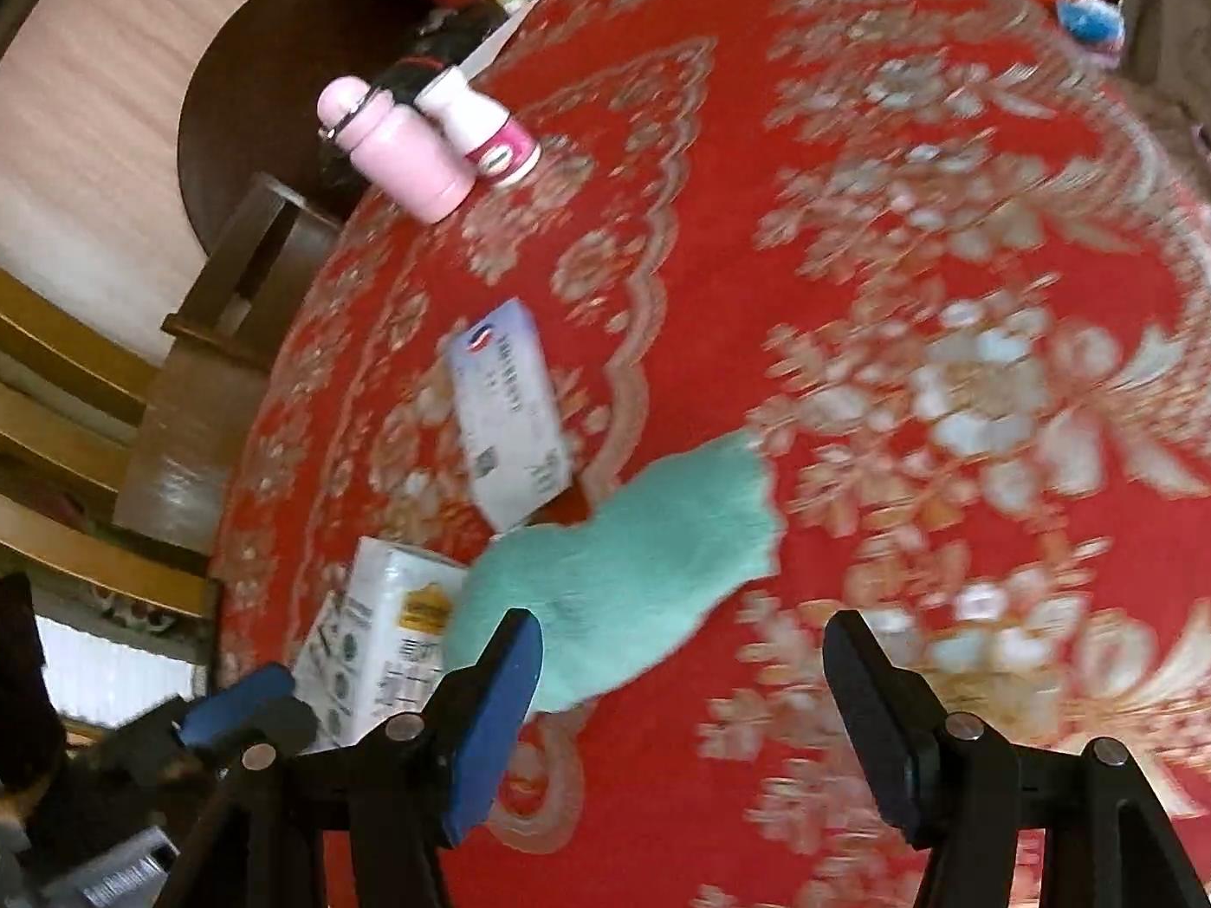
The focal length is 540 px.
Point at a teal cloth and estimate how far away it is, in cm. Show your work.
Pixel: (624, 586)
Endpoints: (584, 523), (653, 665)
Span in the image = sqrt((653 - 584)^2 + (665 - 523)^2) = 158 px
True span ≈ 4.6 cm
Distance = focal length * true span / span in the image = 540 * 4.6 / 158 = 15.7 cm
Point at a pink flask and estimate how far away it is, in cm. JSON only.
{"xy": [388, 140], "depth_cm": 31.7}
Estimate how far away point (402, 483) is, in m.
0.282
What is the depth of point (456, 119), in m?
0.302
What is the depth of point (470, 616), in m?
0.154
